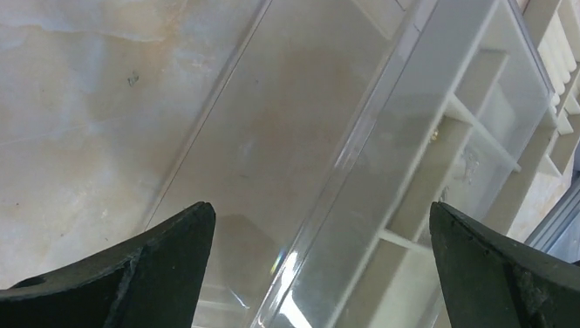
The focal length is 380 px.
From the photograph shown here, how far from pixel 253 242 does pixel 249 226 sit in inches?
0.50

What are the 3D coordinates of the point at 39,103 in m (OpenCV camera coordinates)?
(-0.104, -0.025, 0.164)

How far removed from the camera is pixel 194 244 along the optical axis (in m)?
0.130

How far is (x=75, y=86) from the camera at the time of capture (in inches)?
6.66

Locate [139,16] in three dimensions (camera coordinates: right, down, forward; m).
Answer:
(-0.068, -0.067, 0.175)

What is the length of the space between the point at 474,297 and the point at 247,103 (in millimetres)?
157

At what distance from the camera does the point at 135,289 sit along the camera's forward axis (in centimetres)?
9.0

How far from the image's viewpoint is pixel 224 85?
20.7cm

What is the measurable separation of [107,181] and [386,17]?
204 mm

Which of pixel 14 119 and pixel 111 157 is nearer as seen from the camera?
pixel 14 119

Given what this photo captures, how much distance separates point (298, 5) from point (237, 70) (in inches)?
2.11

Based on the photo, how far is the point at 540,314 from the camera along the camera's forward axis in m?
0.070

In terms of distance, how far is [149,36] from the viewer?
18.0 centimetres

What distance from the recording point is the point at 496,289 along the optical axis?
0.288 feet

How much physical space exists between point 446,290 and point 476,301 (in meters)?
0.026

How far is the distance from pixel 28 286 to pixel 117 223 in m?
0.125

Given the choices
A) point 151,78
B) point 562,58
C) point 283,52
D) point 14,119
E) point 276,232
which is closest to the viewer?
point 14,119

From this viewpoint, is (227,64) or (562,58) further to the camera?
(562,58)

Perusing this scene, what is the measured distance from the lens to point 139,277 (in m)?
0.092

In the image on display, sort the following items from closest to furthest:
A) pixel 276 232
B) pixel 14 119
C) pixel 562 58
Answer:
pixel 14 119
pixel 276 232
pixel 562 58

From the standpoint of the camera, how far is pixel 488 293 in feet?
0.303

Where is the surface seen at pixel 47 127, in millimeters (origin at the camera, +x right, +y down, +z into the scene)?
(-103, -15, 168)

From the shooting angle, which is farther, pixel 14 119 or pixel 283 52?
pixel 283 52
